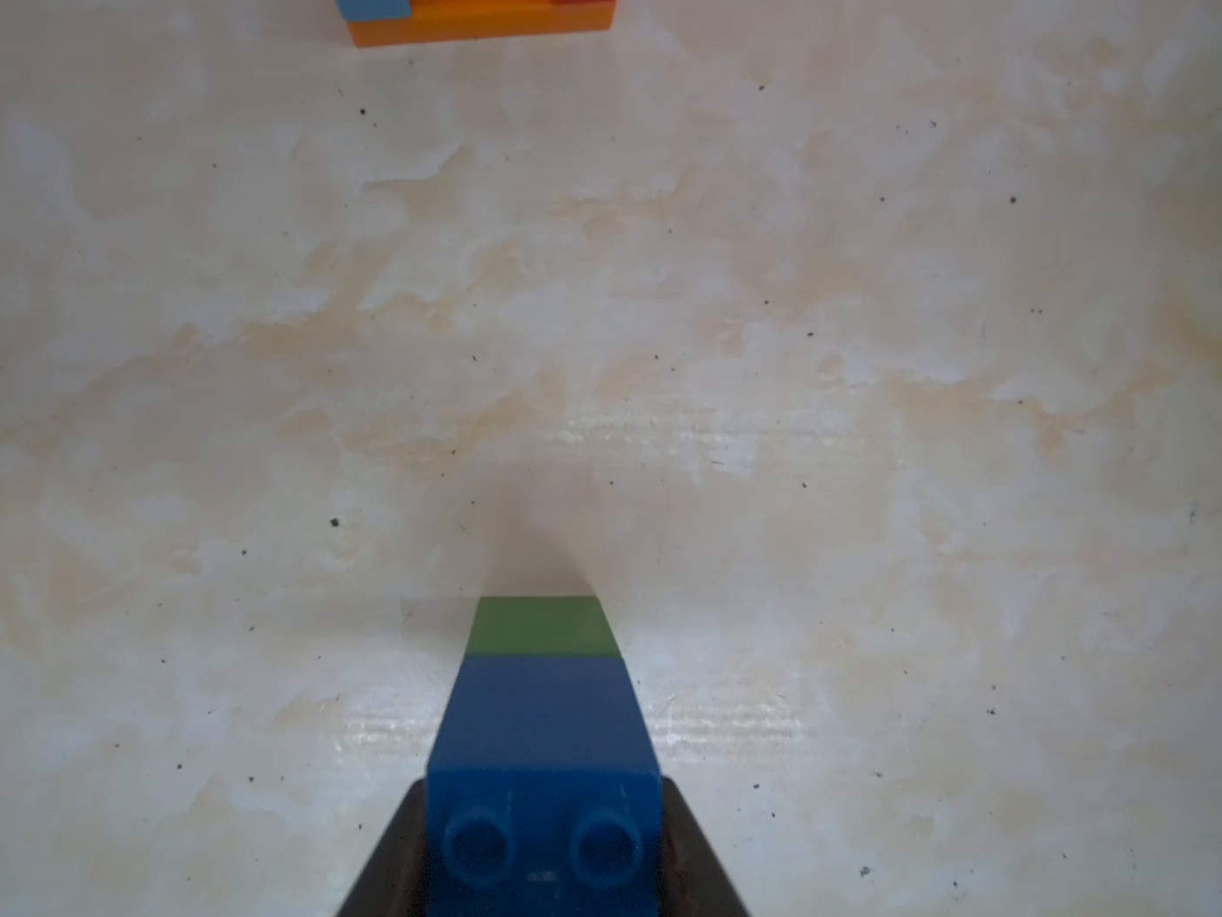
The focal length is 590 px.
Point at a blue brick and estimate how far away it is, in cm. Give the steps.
Position in the image: (543, 762)
Edge pixels: (427, 829), (660, 829)
Apparent size = 660 - 427 = 233 px
Physical size ≈ 3.1 cm
Distance from the camera = focal length · physical size / apparent size = 590 · 3.1 / 233 = 7.8 cm
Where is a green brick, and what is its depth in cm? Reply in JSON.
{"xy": [519, 623], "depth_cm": 14.2}
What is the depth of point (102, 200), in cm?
14.4
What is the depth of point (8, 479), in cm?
14.8
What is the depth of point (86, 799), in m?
0.154
